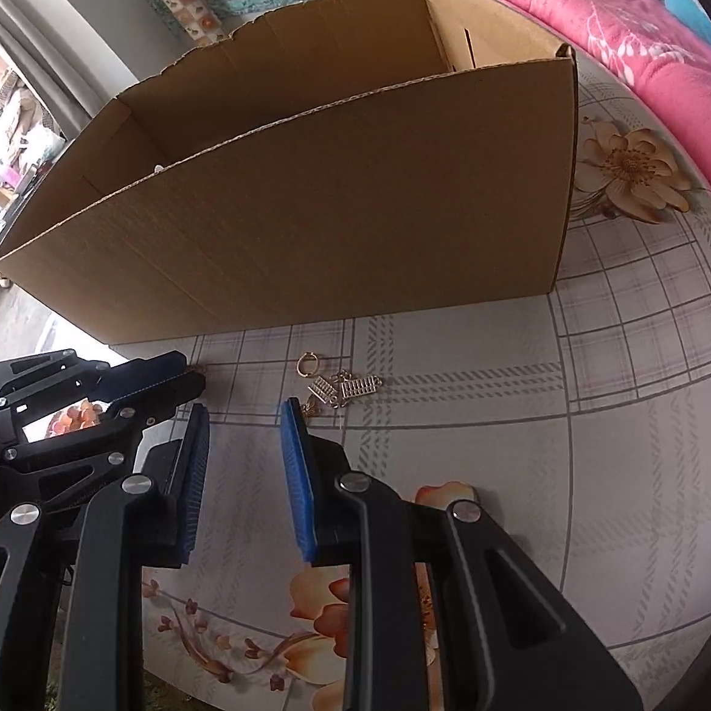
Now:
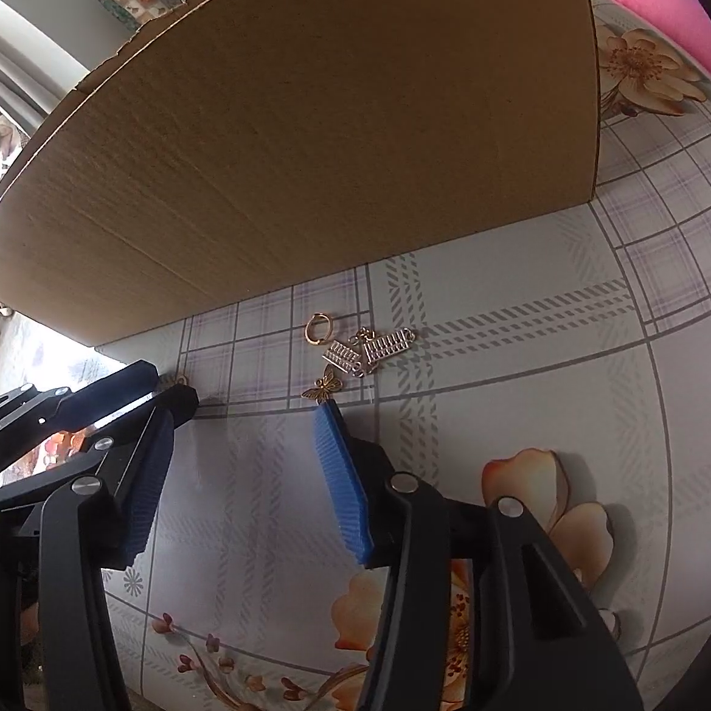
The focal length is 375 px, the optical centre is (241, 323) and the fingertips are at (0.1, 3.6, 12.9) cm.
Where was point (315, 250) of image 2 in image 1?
[315, 302]
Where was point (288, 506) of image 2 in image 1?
[265, 499]
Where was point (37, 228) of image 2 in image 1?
[89, 250]
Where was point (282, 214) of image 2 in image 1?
[300, 273]
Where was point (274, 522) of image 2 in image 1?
[253, 510]
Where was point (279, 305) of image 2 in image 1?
[278, 339]
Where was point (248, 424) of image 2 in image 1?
[241, 431]
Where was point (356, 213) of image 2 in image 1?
[355, 281]
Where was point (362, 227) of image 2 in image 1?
[357, 291]
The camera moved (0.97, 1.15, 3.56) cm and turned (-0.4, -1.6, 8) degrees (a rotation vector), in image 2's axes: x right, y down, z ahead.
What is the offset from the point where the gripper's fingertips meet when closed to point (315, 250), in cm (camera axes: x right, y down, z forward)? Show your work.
In image 1: (315, 302)
Lens distortion: small
With the camera's turn undone = (315, 302) rotated by (0.4, 1.6, -8) degrees = (322, 288)
Disparity in y = 288 - 250 = 38 px
Pixels from centre = 288 - 323 = -35 px
Depth = (focal length · move down - pixels from centre · move ahead) / disparity = (375 · 1.15 - (-35) · 3.56) / 38 = (431.25 - (-124.6)) / 38 = 555.85 / 38 = 14.6 cm
Right of the camera = (x - centre x) · depth / focal length = (315 - 241) · 14.6 / 375 = 2.9 cm
Down from the camera = (y - centre y) · depth / focal length = (250 - 323) · 14.6 / 375 = -2.8 cm
From the fingertips = (right, down, depth) - fingertips = (2.9, -2.8, 14.6) - (0.1, 3.6, 12.9) = (2.8, -6.4, 1.7) cm
Between the fingers? no
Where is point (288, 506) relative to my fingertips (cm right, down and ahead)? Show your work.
In image 1: (265, 499)
Lens distortion: too large to triangulate
Estimated depth ≈ 11.9 cm
Right of the camera ≈ 1.6 cm
Down from the camera ≈ 6.4 cm
From the fingertips = (right, down, depth) - fingertips = (1.6, 6.4, 11.9) - (0.1, 3.6, 12.9) = (1.5, 2.8, -1.0) cm
Between the fingers? no
